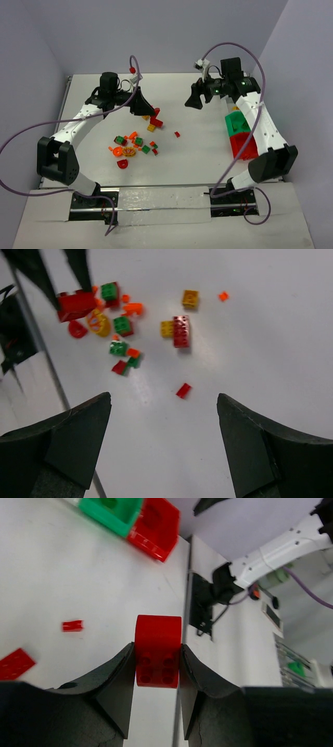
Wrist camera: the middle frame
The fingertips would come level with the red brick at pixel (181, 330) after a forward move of 9.9 inches.
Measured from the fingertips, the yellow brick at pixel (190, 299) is 13.8 inches away.
